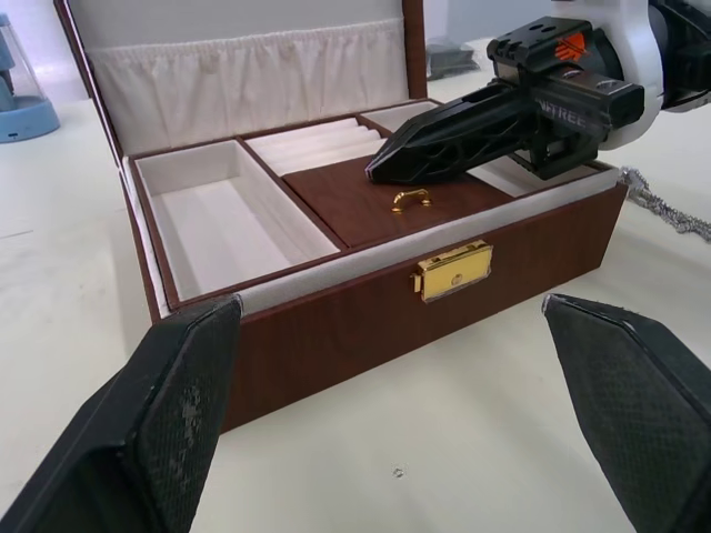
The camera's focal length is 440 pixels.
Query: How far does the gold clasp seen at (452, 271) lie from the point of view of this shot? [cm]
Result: approx. 17 centimetres
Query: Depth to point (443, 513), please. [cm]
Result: approx. 14 centimetres
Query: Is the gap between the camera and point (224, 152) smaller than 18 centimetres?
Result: no
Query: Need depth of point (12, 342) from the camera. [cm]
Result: approx. 21 centimetres
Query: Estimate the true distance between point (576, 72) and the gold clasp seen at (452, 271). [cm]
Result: approx. 9 centimetres
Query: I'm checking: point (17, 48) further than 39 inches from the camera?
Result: no
